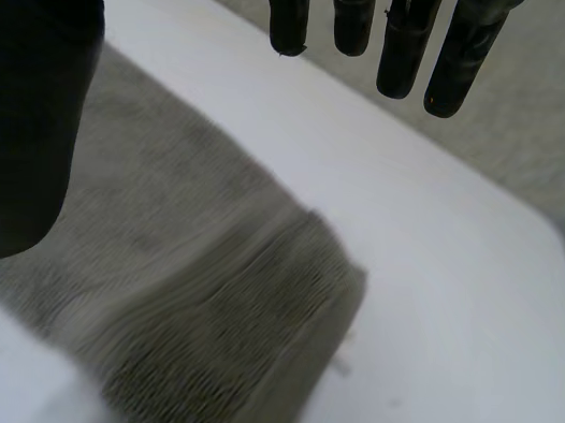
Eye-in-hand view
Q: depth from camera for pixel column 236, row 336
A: 23.8 centimetres
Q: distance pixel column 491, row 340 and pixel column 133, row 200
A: 29.8 centimetres
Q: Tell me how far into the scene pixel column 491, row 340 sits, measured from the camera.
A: 34.7 centimetres
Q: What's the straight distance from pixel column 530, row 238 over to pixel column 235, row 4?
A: 56.3 centimetres
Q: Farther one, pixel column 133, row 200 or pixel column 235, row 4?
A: Pixel column 235, row 4
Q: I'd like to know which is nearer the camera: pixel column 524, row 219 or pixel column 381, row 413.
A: Pixel column 381, row 413
